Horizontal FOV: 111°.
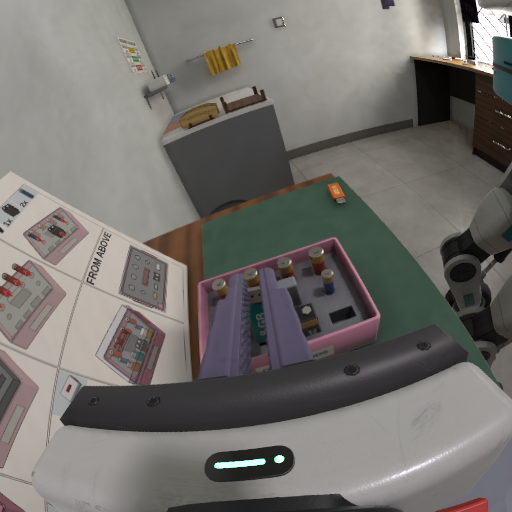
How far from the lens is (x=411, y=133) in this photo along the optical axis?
2071 millimetres

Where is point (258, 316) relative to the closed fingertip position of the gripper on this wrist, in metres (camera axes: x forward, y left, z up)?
(0.006, -0.004, -0.027)

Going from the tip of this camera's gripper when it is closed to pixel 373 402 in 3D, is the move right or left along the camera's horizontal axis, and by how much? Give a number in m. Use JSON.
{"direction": "right", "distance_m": 0.030}

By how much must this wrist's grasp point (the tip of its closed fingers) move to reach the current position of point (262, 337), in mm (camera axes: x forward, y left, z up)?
(16, -7, -48)

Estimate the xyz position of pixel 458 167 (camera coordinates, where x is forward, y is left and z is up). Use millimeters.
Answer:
(1533, -1548, 676)

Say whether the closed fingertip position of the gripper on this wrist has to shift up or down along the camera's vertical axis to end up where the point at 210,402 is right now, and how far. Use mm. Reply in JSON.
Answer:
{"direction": "down", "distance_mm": 17}

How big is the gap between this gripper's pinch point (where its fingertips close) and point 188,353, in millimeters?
138

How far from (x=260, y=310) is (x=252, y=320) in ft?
0.039

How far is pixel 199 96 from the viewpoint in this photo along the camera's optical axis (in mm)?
1753

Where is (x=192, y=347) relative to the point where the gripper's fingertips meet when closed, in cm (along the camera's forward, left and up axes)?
(8.8, 7.3, -8.5)

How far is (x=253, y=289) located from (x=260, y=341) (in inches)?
2.09

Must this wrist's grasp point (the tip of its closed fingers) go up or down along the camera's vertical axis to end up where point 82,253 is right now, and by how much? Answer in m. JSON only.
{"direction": "up", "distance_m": 0.026}

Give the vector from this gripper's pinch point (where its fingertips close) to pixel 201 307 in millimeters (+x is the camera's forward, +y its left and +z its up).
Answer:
(54, 53, -29)

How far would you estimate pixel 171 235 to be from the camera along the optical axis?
0.480 metres

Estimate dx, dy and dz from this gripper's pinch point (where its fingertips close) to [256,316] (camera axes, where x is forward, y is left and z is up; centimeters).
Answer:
(0.6, -0.2, -2.7)

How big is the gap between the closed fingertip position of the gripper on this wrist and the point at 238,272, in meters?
0.076

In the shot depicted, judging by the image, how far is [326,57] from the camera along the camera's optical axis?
5.480 feet

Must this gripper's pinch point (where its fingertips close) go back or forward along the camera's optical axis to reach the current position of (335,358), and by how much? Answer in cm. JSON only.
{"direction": "back", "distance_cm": 13.5}

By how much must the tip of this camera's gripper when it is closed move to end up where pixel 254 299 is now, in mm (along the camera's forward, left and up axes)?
(1, -1, -12)
